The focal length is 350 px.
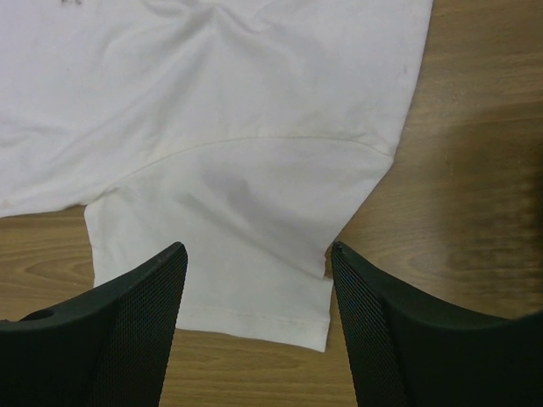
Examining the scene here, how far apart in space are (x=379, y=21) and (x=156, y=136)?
0.166 m

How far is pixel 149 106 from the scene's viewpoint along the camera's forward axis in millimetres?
243

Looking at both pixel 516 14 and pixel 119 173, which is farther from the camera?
pixel 119 173

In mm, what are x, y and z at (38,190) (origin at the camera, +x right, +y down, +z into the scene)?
(-183, -10, 267)

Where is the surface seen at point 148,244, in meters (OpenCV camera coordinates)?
(-0.093, 0.031, 0.260)

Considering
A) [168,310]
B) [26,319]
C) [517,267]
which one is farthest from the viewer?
[517,267]

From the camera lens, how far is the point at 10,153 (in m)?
0.267

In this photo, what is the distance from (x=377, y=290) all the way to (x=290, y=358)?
0.622 ft

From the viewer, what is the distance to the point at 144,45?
0.238 m

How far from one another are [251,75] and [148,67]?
0.243ft

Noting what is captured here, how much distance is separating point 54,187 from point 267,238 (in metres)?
0.171

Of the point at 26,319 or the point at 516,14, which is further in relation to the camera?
the point at 516,14

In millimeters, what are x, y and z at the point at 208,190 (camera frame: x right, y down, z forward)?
(-45, -9, 245)

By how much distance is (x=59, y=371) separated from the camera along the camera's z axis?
61 millimetres

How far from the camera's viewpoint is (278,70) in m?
0.226

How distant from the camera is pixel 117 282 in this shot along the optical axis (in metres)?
0.099

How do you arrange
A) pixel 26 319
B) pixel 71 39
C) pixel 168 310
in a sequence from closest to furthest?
pixel 26 319
pixel 168 310
pixel 71 39

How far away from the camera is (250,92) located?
0.231m

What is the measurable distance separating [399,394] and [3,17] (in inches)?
13.40

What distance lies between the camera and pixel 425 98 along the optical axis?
0.703ft

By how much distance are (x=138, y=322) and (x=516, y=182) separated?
0.227m

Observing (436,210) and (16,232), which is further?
(16,232)

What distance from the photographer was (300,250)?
0.241 meters
